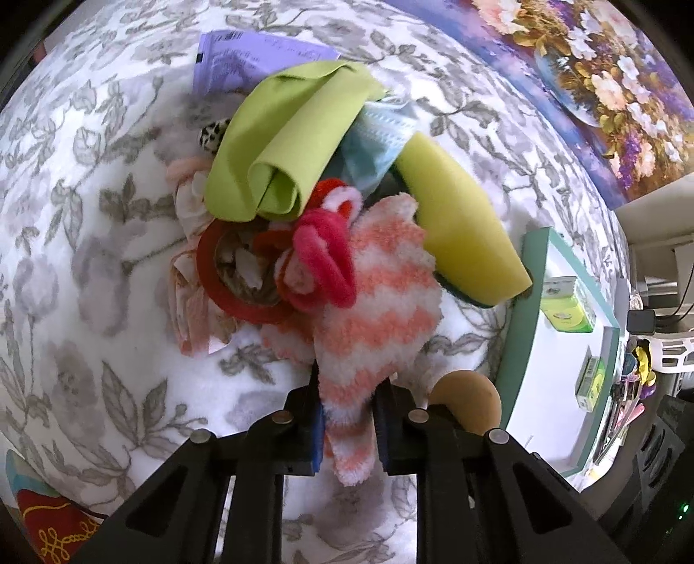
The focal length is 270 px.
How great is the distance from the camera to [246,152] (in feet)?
0.272

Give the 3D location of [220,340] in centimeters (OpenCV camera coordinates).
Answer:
(-6.0, 2.0, 11.6)

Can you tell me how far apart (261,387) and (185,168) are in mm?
124

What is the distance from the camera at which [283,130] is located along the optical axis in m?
0.072

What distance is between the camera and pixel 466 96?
18.3cm

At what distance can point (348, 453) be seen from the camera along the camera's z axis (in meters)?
0.100

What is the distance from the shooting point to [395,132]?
9.2 cm

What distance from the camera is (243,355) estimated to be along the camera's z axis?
0.436 feet

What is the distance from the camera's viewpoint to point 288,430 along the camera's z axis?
72 millimetres

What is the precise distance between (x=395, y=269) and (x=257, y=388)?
0.097 m

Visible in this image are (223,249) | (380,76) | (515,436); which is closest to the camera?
(223,249)

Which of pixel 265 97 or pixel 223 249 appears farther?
pixel 223 249

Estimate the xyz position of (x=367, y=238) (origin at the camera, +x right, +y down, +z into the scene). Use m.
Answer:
(0.008, -0.022, 0.097)

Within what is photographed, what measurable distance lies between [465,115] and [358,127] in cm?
18.7

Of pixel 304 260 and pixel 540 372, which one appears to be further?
pixel 540 372

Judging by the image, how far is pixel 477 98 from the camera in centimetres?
20.9

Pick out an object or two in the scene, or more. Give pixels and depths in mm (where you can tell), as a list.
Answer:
- flowery blanket (87, 260)
- pink hair tie (321, 265)
- green cloth (286, 135): 71 mm
- fuzzy pink-and-white striped sock (373, 300): 91 mm
- yellow sponge (464, 226): 109 mm

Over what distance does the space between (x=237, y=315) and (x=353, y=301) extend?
0.053 m
